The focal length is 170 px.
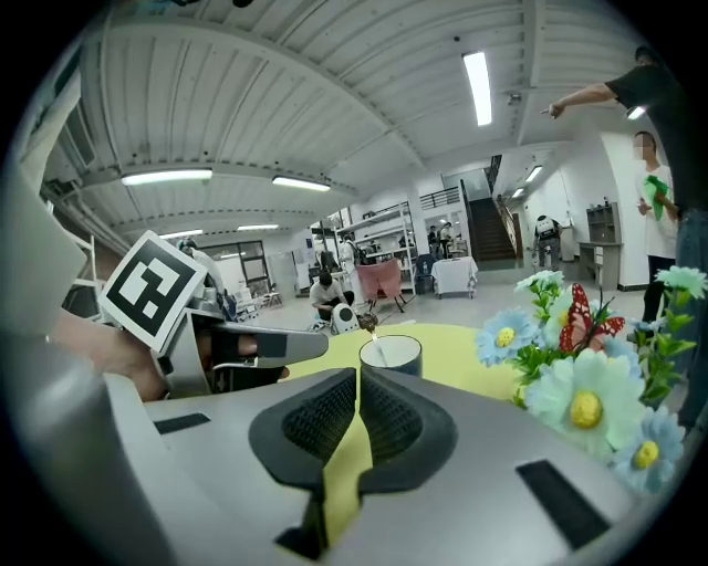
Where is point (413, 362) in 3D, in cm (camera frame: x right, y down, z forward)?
(6.5, 9.1, 18.2)

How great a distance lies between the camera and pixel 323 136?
2.17 m

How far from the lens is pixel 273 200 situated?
3.98 meters

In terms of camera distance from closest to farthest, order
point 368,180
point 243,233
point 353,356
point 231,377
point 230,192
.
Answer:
1. point 231,377
2. point 353,356
3. point 230,192
4. point 368,180
5. point 243,233

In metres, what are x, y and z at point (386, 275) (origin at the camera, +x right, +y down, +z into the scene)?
(0.456, -0.145, 2.600)

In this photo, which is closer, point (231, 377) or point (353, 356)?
point (231, 377)

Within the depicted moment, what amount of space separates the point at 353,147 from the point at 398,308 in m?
3.12

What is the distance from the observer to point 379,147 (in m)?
2.71

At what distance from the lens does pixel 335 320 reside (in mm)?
2250

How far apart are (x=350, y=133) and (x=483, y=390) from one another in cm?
334.9

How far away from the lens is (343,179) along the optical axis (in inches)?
150.53

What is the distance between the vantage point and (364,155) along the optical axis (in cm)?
290.5

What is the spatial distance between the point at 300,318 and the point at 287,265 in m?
3.06

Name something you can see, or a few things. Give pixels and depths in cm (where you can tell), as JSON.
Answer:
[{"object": "cup", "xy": [391, 355], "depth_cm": 20.3}, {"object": "spoon", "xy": [368, 326]}]

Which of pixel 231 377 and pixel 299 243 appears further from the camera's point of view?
pixel 299 243

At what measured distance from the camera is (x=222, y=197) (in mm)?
2994

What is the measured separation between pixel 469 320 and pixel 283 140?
379.5cm

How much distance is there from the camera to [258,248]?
230.75 inches
